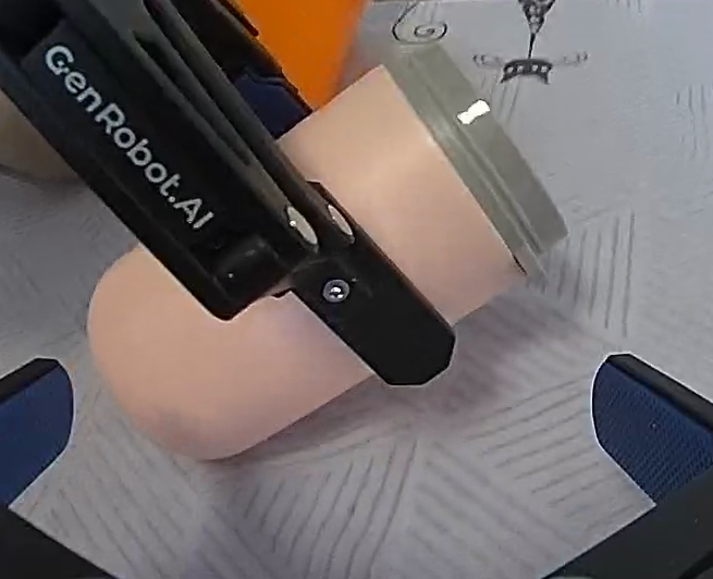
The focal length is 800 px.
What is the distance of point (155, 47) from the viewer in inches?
4.68

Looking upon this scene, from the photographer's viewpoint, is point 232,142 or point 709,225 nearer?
point 232,142

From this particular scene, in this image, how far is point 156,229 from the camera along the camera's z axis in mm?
121

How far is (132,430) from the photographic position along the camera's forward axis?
233 millimetres

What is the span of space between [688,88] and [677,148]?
0.134 feet

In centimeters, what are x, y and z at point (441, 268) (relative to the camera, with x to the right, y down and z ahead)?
(1.8, -0.4, 17.0)

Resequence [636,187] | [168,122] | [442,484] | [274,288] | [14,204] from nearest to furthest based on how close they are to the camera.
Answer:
[168,122] → [274,288] → [442,484] → [636,187] → [14,204]

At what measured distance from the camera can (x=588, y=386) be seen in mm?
211

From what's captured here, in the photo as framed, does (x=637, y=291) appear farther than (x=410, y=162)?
Yes

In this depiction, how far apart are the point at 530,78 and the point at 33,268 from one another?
21.6 centimetres

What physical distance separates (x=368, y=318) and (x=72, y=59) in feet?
0.25

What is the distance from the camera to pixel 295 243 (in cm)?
12.7

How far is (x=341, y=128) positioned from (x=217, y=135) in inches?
2.21

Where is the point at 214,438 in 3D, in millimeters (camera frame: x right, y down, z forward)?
(-34, 36, 192)

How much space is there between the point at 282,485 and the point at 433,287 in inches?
2.90

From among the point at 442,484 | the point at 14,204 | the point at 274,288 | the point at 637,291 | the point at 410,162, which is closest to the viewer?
the point at 274,288

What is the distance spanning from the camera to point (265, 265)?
12.7 centimetres

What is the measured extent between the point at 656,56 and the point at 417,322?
218mm

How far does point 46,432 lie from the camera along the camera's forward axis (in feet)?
0.39

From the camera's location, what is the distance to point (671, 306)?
0.22m

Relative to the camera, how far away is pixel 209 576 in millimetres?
194

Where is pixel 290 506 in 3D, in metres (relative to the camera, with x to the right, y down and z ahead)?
(-0.017, 0.056, 0.205)

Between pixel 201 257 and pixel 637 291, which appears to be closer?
pixel 201 257
